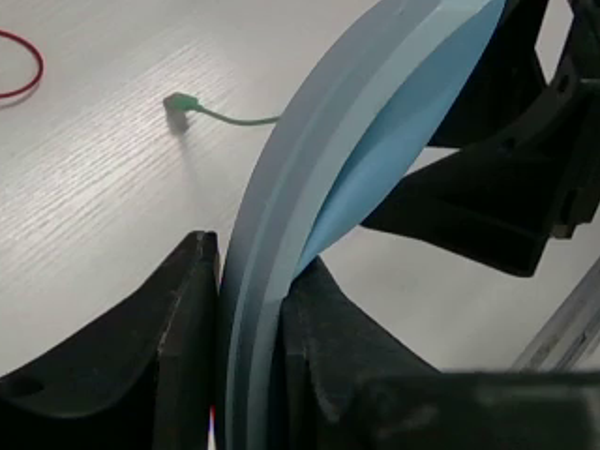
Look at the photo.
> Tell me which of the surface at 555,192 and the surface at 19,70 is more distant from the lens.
It would be the surface at 19,70.
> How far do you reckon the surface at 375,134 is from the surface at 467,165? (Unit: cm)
It comes to 18.5 centimeters.
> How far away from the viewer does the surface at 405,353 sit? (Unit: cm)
The surface at 405,353 sits about 8.6 centimeters away.
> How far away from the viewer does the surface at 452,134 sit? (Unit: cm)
The depth is 37.1 centimeters.
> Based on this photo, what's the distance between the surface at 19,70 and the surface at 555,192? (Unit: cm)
Looks like 35.6 centimeters.
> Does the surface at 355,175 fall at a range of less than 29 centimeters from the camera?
yes
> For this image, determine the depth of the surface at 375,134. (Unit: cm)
I'd say 12.0 centimeters.
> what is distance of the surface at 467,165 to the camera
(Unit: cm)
29.6 centimeters from the camera.
